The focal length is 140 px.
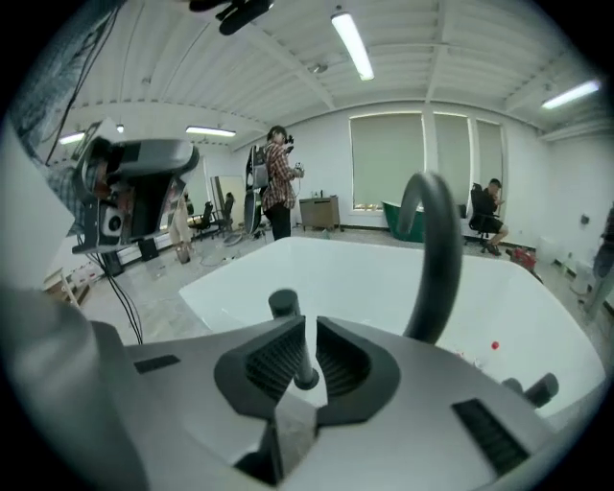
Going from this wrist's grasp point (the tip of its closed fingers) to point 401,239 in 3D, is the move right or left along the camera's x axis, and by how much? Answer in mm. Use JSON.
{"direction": "right", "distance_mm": 1786}

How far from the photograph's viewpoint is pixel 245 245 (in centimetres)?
287.9

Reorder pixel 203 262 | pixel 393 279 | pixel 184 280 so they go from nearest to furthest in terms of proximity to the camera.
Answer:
pixel 393 279 < pixel 184 280 < pixel 203 262

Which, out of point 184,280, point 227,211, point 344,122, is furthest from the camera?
point 227,211

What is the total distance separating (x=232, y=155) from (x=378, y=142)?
4.546 meters

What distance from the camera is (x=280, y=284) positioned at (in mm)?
881

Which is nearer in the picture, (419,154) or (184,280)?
(184,280)

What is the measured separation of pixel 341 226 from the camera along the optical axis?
3.597m

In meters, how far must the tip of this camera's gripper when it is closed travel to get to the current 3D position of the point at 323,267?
0.792

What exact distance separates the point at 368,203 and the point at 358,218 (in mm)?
440

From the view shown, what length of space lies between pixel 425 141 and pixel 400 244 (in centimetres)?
227.1

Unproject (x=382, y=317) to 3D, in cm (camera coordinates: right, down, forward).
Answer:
(45.3, 45.8, 78.7)

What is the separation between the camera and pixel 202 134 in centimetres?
292.6

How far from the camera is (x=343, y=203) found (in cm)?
344.0

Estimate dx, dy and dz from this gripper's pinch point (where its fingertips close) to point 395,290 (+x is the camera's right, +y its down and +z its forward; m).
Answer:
(0.498, 0.208, 0.626)

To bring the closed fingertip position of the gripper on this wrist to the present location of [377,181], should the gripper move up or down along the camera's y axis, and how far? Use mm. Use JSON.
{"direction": "up", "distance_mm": 1494}

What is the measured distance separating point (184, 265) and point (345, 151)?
4.116 m

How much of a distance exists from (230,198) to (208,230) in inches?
57.81

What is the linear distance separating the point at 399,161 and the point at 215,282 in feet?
12.160

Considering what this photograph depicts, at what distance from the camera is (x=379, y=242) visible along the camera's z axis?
2.533 metres

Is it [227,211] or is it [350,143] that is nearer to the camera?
[350,143]

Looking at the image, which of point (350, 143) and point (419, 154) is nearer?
point (419, 154)

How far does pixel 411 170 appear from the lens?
2554 mm

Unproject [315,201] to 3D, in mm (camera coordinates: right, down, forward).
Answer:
(137, -971, 3242)

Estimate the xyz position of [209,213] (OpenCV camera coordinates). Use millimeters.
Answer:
(-2855, -885, 3639)

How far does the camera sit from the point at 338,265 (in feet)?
2.751

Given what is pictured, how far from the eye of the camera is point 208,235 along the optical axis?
392.3 cm
